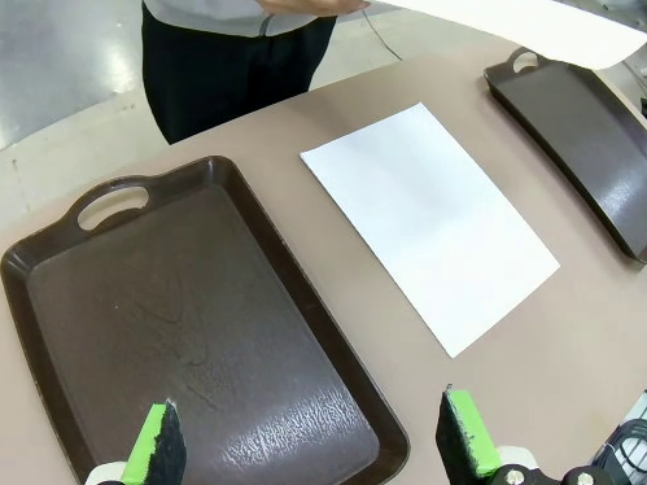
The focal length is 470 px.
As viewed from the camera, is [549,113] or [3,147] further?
[3,147]

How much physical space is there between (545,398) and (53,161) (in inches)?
66.30

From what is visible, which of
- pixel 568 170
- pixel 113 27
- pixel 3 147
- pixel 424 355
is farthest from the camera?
pixel 113 27

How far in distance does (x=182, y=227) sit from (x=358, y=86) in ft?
1.076

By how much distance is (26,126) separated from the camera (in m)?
1.562

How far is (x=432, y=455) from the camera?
427 mm

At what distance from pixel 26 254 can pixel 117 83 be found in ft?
5.099

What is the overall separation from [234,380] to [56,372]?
0.592ft

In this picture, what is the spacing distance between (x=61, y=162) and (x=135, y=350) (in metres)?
1.392

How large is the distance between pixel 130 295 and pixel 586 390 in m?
0.535

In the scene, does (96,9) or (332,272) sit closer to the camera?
(332,272)

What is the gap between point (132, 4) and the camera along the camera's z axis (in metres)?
2.021

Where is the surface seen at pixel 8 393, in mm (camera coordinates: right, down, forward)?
(-318, 151, 380)

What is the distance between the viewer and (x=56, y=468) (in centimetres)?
35.7

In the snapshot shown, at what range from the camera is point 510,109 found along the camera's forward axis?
0.666m

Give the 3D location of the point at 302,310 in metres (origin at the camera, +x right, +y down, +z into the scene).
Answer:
(-0.021, 0.069, 0.469)

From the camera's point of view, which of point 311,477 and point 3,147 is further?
point 3,147

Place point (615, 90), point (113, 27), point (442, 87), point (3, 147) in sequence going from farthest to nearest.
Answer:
point (113, 27) → point (3, 147) → point (615, 90) → point (442, 87)

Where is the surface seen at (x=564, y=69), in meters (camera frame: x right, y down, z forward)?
(0.464, -0.334, 0.775)

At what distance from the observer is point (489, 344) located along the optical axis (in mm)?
494

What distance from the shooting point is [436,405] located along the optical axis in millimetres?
453

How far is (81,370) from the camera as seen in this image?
1.318 ft

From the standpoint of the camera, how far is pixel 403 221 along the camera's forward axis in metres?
0.549
